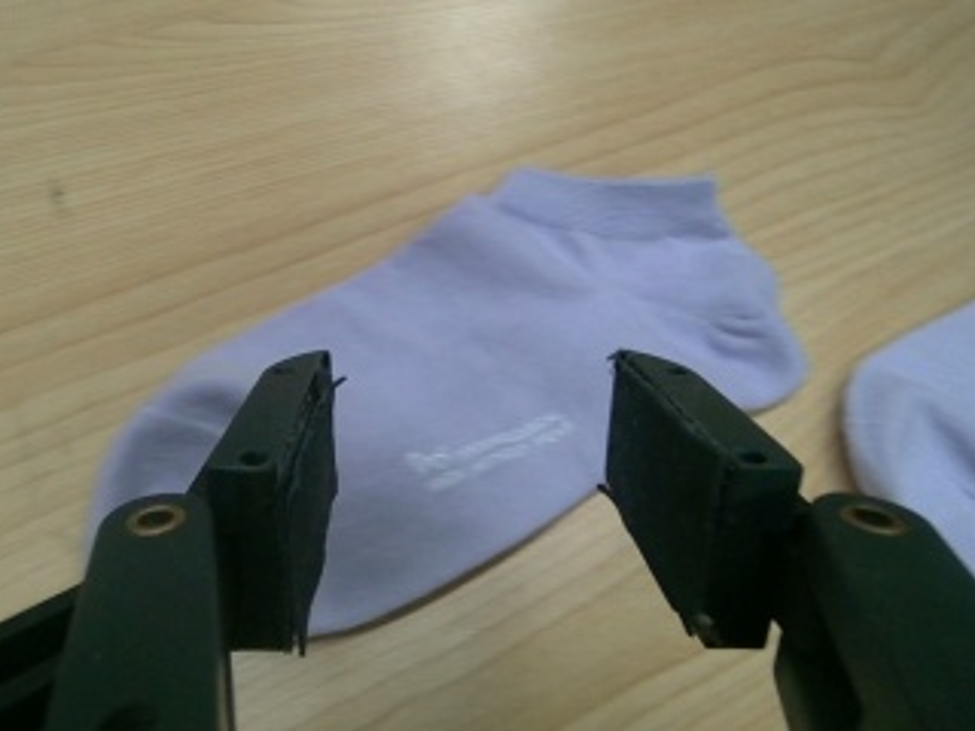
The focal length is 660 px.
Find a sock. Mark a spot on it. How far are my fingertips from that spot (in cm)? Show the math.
Where the fingertips would meet: pixel (461, 409), depth ≈ 11.4 cm
Sock: pixel (574, 266), depth ≈ 18.3 cm
Ahead = object depth − fingertip depth = 18.3 − 11.4 = 6.9 cm
Right of the fingertips ≈ 3.7 cm
Down from the fingertips ≈ -3.5 cm
Distance = √(ahead² + right² + down²) = √(6.9² + 3.7² + (-3.5)²) = 8.6 cm
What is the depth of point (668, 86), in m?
0.23
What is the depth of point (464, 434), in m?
0.16
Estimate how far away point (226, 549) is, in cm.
7.2
